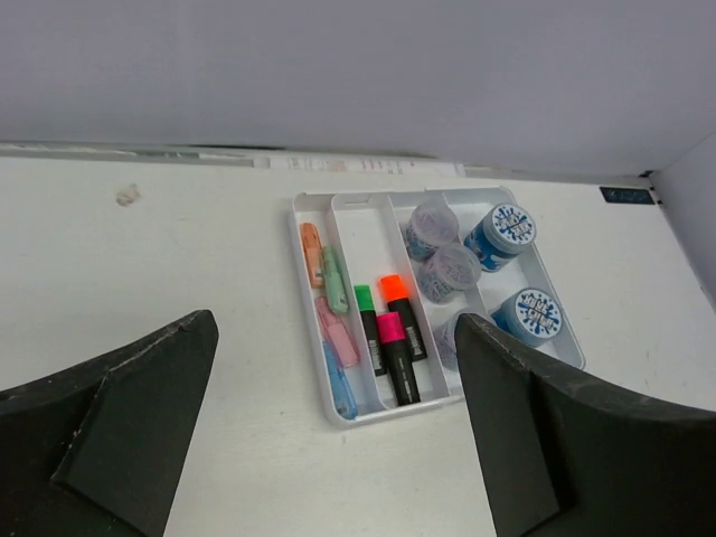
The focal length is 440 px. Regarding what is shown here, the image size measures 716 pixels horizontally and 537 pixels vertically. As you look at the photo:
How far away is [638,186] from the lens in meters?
0.78

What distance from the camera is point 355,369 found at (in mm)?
482

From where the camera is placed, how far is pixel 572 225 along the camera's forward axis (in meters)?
0.67

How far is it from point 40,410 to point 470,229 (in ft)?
1.94

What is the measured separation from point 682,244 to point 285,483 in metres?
0.77

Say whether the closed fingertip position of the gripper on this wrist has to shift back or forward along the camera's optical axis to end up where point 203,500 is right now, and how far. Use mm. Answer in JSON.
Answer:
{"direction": "forward", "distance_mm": 246}

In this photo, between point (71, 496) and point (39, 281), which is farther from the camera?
point (39, 281)

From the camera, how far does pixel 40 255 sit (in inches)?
17.98

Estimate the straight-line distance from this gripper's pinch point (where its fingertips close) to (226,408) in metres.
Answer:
0.33

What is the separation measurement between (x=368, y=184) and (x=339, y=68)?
16.0 cm

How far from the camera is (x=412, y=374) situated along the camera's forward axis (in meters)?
0.48

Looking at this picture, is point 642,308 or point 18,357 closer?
point 18,357

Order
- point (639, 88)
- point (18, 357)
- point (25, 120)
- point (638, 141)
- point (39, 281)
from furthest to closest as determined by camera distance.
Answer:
point (638, 141) → point (639, 88) → point (25, 120) → point (39, 281) → point (18, 357)

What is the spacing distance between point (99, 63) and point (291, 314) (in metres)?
0.33

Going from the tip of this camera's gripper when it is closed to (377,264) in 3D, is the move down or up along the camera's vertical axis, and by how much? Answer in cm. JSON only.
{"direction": "up", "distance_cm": 2.7}

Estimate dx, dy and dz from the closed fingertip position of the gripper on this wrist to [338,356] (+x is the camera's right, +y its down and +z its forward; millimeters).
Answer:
(-7, 73, 324)

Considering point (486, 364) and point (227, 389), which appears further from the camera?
point (227, 389)

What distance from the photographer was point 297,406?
453 mm

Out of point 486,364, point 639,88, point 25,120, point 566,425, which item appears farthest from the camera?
point 639,88

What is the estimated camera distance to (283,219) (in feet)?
1.80

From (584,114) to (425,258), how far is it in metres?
0.33

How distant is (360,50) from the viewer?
486mm

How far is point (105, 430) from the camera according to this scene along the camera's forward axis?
86 mm

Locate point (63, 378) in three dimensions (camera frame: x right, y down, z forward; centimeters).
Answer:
(-5.8, 2.2, 8.8)

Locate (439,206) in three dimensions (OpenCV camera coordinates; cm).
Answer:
(11.1, -8.2, 54.4)

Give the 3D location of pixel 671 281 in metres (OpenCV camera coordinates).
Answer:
(0.499, 0.013, 0.673)

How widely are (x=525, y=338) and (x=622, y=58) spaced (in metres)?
0.38
